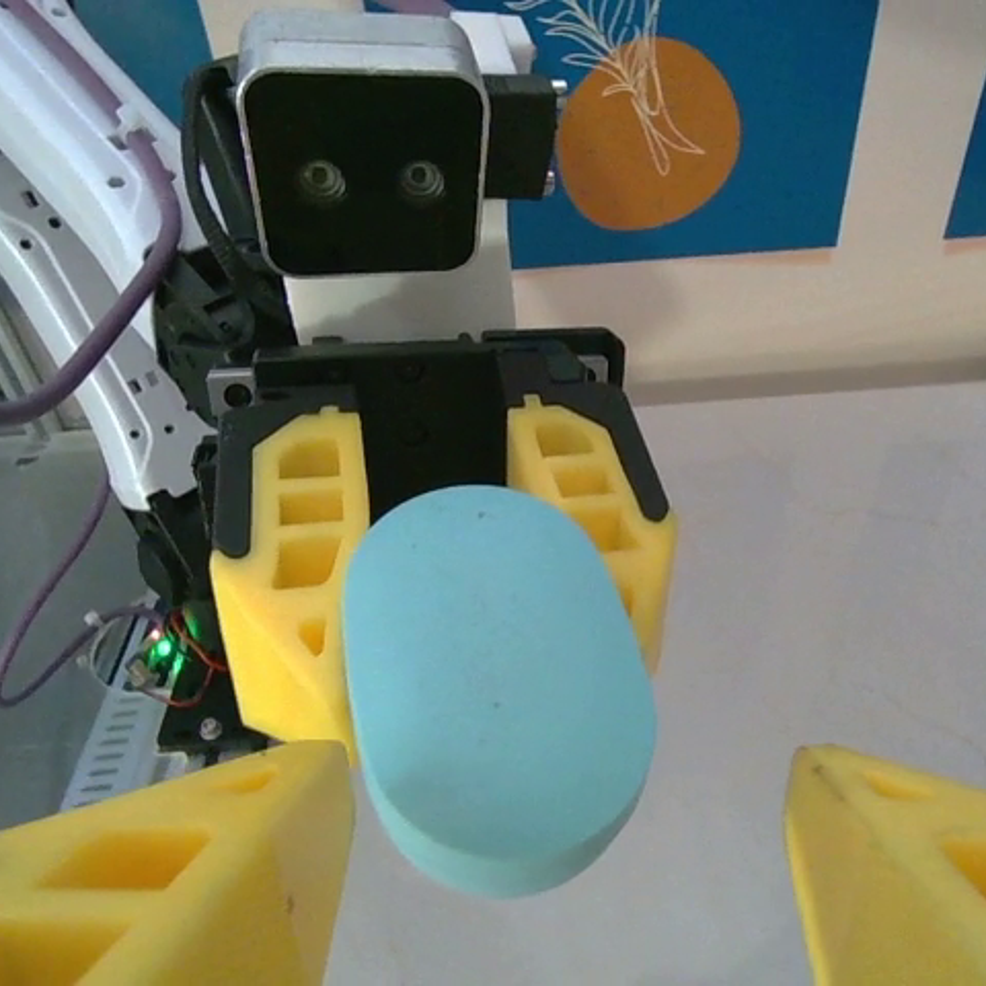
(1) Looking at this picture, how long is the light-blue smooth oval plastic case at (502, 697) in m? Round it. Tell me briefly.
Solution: Roughly 0.06 m.
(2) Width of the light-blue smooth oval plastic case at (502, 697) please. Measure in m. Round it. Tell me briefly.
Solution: Probably around 0.04 m.
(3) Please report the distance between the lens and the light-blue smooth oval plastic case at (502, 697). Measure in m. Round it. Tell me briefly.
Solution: It's roughly 0.10 m from the lens.
